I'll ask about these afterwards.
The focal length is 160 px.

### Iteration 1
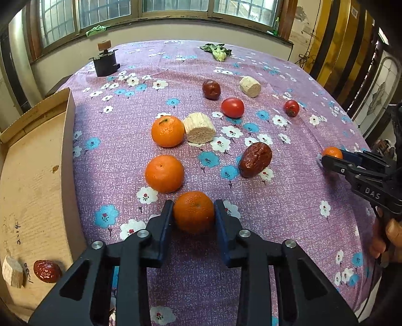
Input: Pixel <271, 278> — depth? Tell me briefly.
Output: 95 millimeters, roughly.
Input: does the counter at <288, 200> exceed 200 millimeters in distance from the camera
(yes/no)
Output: no
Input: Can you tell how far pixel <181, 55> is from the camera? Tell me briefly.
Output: 374 millimeters or so.

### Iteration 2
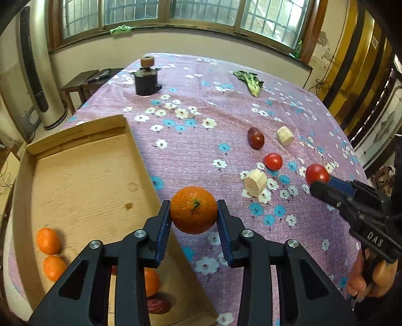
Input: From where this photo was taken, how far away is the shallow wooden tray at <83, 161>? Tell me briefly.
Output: It's roughly 196 millimeters from the lens.
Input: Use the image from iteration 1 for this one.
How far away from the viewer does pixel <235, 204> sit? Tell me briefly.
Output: I'd estimate 136 millimeters.
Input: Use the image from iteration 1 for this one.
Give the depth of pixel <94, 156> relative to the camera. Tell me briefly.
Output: Its depth is about 154 millimeters.
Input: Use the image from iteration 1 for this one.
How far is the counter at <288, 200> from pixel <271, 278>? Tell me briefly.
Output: roughly 83 millimeters
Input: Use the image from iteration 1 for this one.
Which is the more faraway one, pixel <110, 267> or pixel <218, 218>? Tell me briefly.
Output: Pixel <218, 218>, by depth.
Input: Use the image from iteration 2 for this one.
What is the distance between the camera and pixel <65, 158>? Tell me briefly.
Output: Its depth is about 190 millimeters.
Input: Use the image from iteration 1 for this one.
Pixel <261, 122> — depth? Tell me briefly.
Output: Roughly 208 millimeters from the viewpoint.
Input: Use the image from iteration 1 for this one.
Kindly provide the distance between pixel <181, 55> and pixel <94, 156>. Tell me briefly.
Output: Looks like 390 millimeters.
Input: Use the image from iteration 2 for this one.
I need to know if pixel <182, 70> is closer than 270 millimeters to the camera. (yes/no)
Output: no
